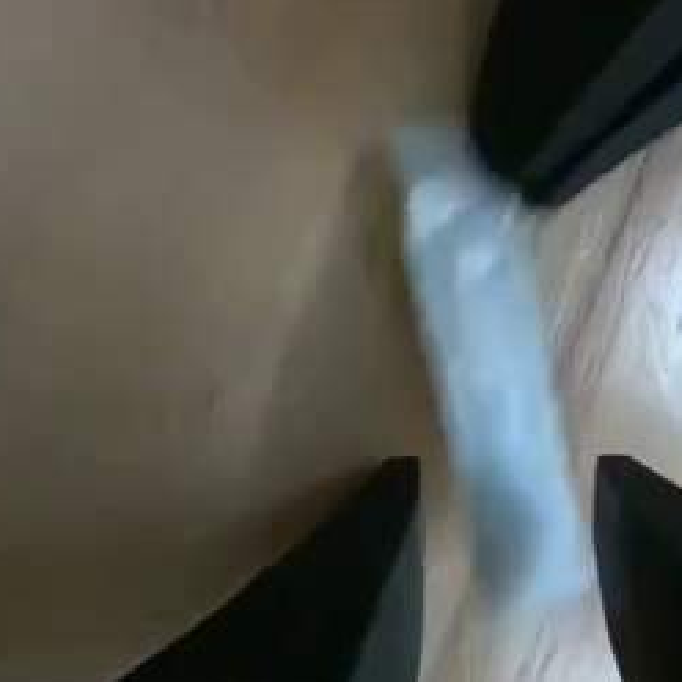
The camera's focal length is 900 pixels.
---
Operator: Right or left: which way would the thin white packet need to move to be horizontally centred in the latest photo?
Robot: left
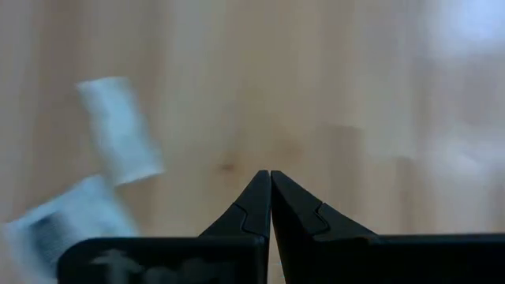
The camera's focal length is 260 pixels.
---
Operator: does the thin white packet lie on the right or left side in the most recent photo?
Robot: left
